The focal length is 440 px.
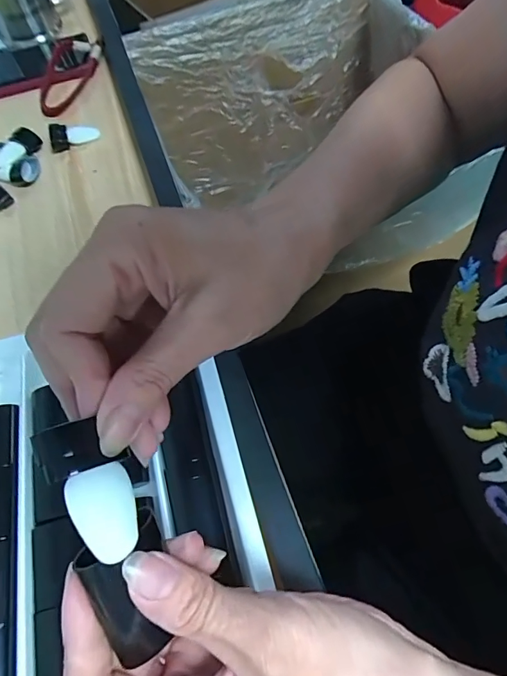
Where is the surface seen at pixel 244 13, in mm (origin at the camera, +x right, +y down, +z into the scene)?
(-15, -513, 704)

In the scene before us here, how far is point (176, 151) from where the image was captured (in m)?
0.812

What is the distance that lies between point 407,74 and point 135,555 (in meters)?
0.340

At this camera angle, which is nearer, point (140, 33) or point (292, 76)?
point (140, 33)

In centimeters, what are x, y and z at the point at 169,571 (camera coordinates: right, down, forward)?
(-3.1, 8.6, 16.4)

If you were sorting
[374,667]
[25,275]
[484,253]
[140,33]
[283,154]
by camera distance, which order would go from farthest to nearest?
[283,154], [140,33], [25,275], [484,253], [374,667]

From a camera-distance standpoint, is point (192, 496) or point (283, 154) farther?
point (283, 154)

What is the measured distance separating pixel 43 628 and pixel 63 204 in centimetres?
36.7

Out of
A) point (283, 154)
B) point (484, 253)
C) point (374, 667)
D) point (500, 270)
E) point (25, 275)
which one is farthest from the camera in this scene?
point (283, 154)

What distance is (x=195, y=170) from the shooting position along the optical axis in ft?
2.780

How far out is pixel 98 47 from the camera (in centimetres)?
54.3

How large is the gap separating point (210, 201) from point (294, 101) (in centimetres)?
24.7

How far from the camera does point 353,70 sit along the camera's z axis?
81.4cm

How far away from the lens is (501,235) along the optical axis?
246 millimetres

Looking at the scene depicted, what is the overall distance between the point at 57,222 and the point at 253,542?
1.174 feet

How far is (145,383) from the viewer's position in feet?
0.549

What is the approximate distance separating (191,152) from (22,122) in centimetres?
31.6

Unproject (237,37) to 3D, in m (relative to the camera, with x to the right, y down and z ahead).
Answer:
(-0.025, -0.478, 0.707)

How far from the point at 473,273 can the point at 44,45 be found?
2.090 ft

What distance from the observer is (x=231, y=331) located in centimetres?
17.5

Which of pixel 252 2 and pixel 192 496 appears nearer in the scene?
pixel 192 496

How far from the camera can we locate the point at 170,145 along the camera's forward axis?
79.9 cm

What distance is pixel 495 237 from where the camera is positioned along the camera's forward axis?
255 millimetres
